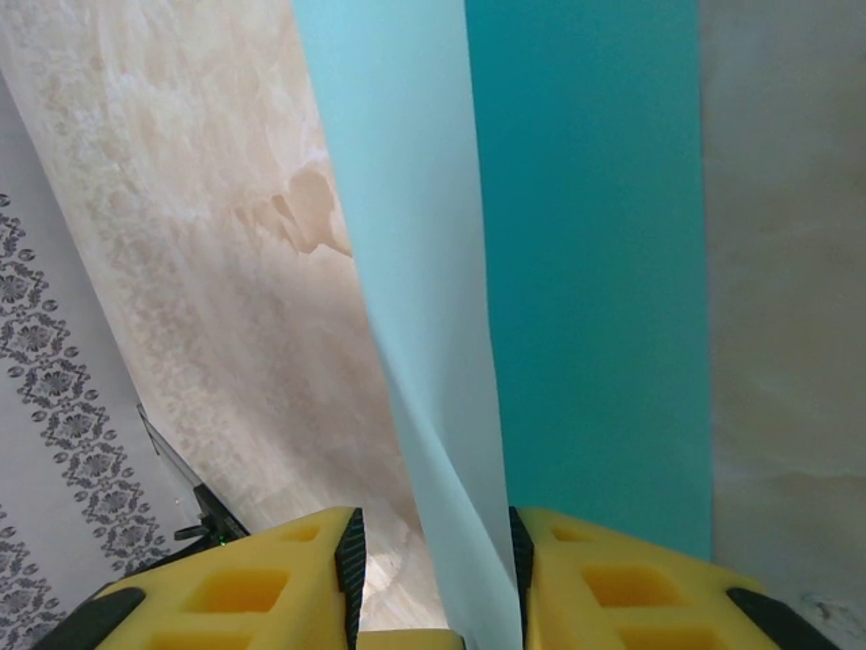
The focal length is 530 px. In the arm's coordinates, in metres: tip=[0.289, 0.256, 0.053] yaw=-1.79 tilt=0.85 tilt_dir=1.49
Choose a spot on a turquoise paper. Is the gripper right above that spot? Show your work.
Turquoise paper: pixel (585, 87)
Spot straight below the gripper: (570, 429)
Offset right in the image ≈ -0.008 m (measured parallel to the ground, though from here the point appears right of the landing spot)
Offset up in the image ≈ 0.067 m
Image right, in the arm's axes = (cos(yaw), sin(yaw)) = (cos(-1.79), sin(-1.79)) = (-0.217, -0.976)
Image up, in the arm's axes = (-sin(yaw), cos(yaw)) = (0.976, -0.217)
Move = offset right · image right + offset up · image up = -0.008 · (-0.217, -0.976) + 0.067 · (0.976, -0.217) = (0.067, -0.007) m
Goal = tip + move = (0.289, 0.256) + (0.067, -0.007) = (0.356, 0.249) m
Length of the move = √(0.067² + (-0.007)²) = 0.067 m
Lined up (within 0.02 m)? 0.067 ≥ 0.02, so no
